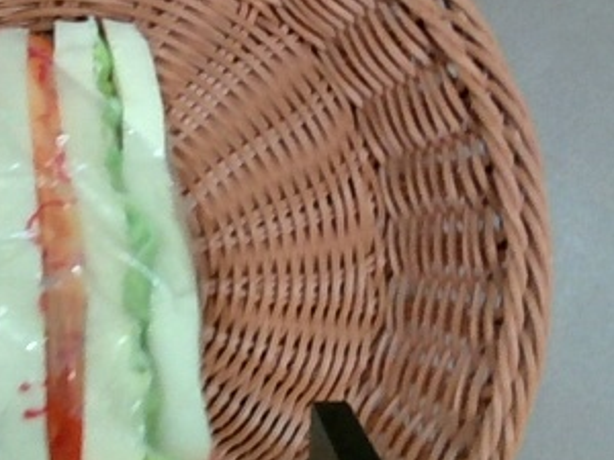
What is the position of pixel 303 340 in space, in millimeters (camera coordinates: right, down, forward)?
(-2, 37, 278)

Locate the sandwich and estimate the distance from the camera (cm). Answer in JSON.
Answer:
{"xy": [80, 293], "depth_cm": 17.4}

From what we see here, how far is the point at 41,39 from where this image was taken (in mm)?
222

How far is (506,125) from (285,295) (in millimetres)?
90

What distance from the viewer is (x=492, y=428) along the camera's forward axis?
0.253 m

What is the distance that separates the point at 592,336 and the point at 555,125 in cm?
8.0

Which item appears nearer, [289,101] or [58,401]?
[58,401]

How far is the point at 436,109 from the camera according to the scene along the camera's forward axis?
243 mm

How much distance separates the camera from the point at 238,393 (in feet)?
0.905

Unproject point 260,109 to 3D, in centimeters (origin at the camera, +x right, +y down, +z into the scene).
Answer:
(-1.5, -4.0, 26.0)

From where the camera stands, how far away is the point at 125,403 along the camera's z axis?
164 mm

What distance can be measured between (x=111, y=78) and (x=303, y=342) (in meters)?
0.115

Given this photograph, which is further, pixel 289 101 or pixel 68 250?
pixel 289 101

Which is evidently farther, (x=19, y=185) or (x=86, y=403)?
(x=19, y=185)

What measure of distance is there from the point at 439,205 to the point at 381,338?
0.182 ft

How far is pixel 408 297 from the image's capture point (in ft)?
0.911

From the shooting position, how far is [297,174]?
0.874 ft

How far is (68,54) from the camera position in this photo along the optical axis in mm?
218
